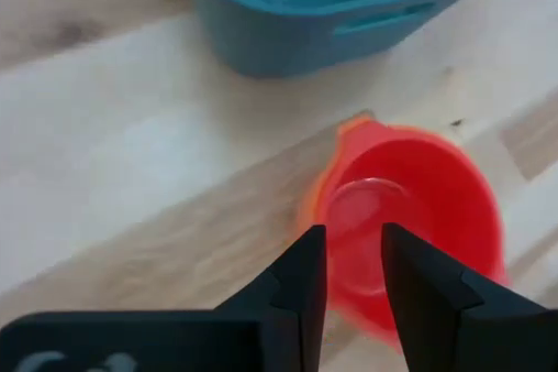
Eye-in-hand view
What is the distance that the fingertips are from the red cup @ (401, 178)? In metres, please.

0.083 metres.

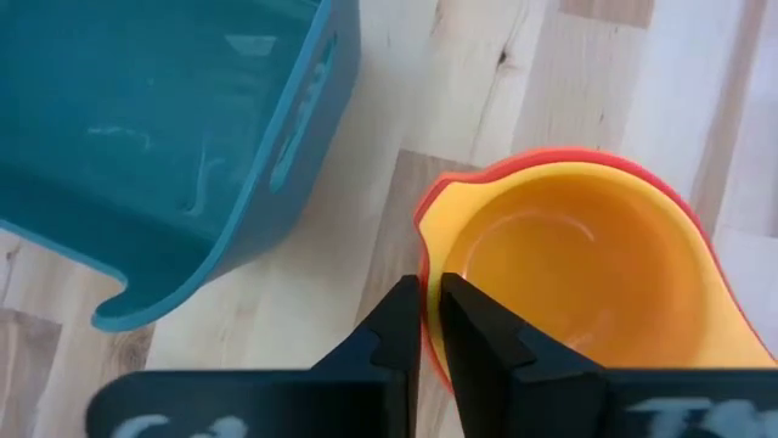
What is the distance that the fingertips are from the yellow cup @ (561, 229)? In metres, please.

0.047 metres.

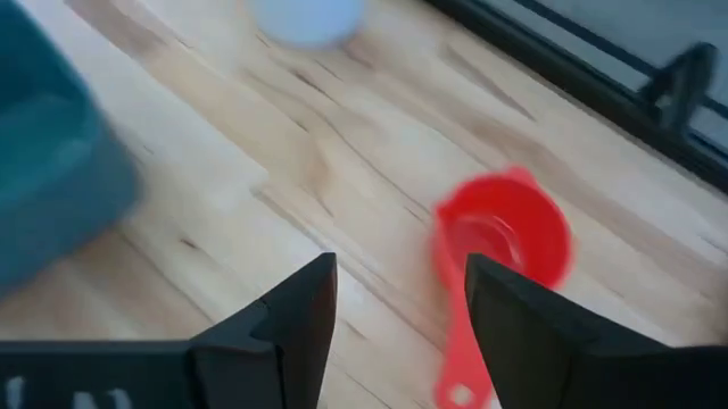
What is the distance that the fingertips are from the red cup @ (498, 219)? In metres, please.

0.164 metres.

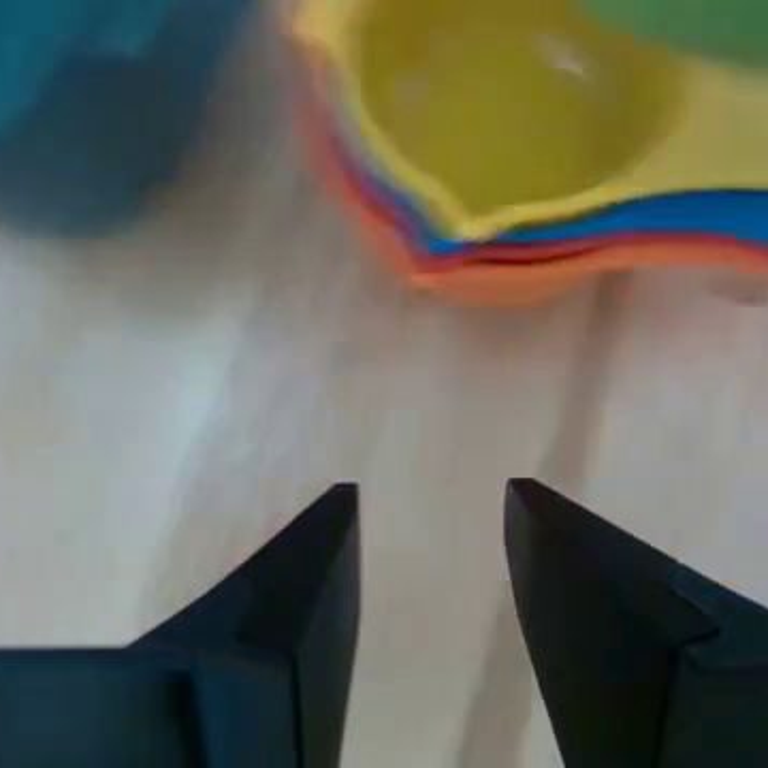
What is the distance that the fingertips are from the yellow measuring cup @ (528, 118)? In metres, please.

0.095 metres.

